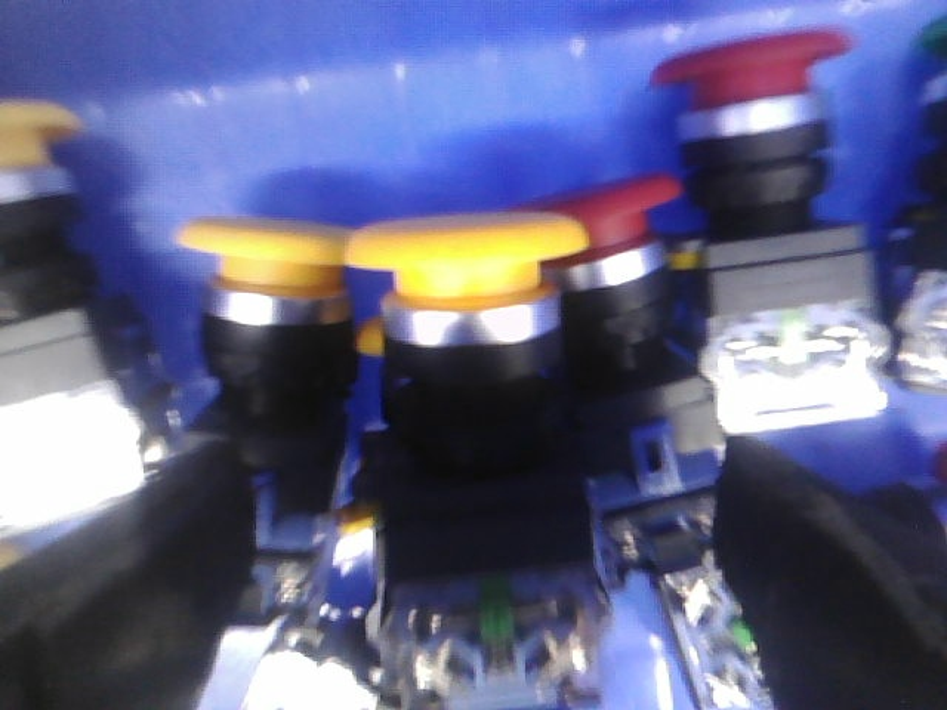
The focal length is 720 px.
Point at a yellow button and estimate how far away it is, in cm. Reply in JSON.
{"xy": [31, 124], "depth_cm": 13.6}
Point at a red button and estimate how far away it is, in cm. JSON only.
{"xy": [764, 67], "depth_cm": 13.8}
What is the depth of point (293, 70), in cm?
16.4
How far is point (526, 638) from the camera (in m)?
0.12
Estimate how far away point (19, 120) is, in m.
0.13
